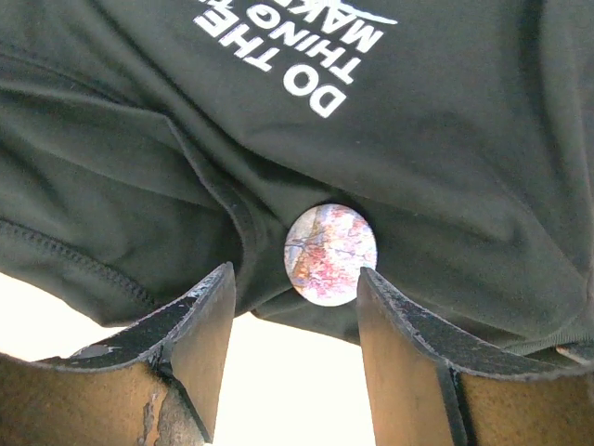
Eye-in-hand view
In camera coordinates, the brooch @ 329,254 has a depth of 0.168 meters.
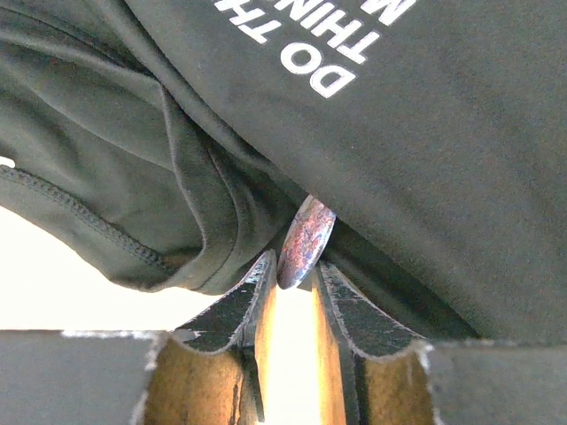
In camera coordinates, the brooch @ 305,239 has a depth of 0.138 meters.
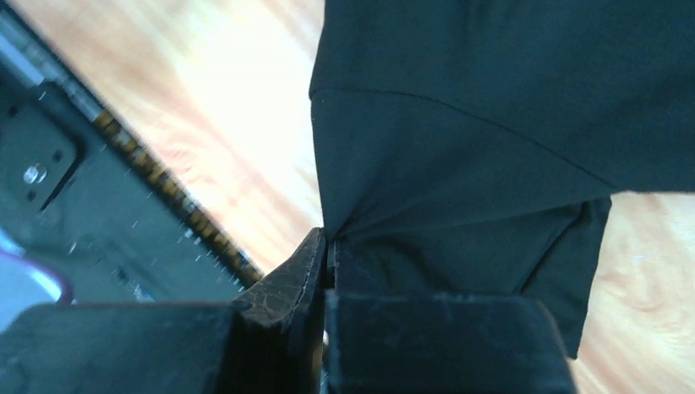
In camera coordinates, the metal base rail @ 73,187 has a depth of 0.245 meters.
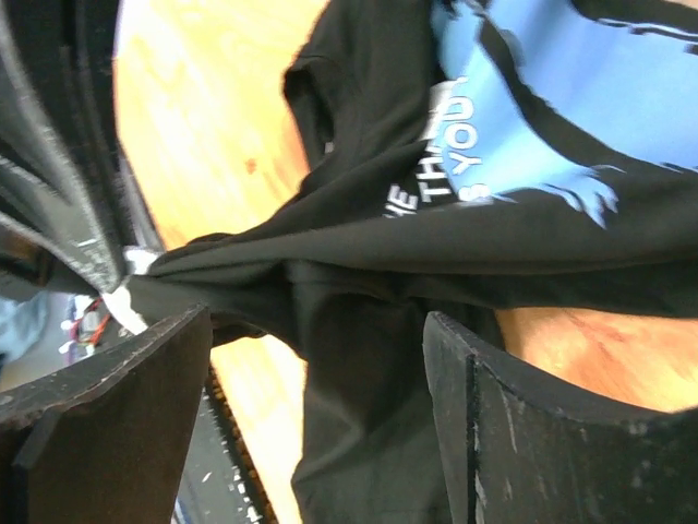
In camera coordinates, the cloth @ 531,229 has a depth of 0.166 meters.
